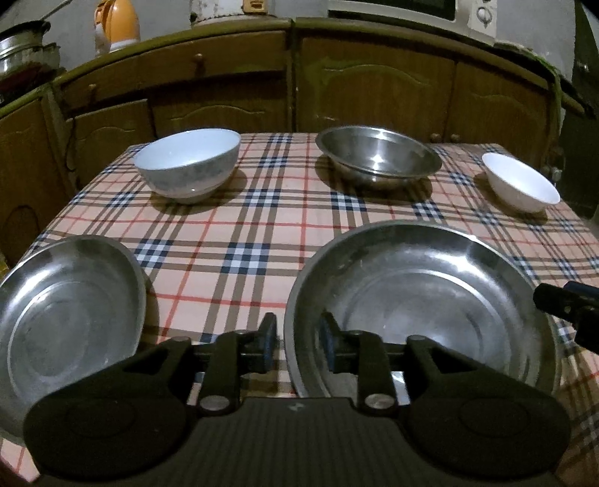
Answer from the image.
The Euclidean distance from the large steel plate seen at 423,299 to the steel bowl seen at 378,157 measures 24.9 centimetres.
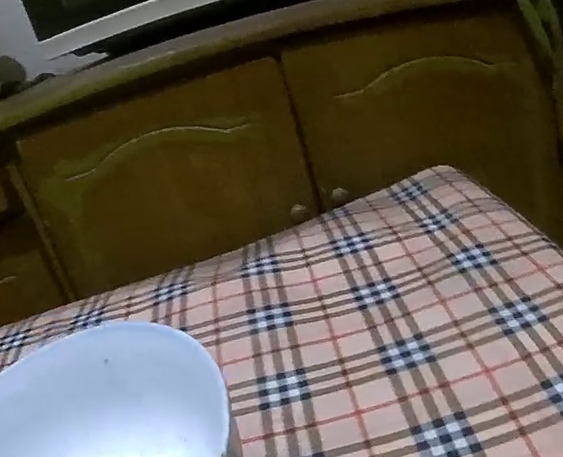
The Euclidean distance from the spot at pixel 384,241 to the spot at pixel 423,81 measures 25.6 centimetres.
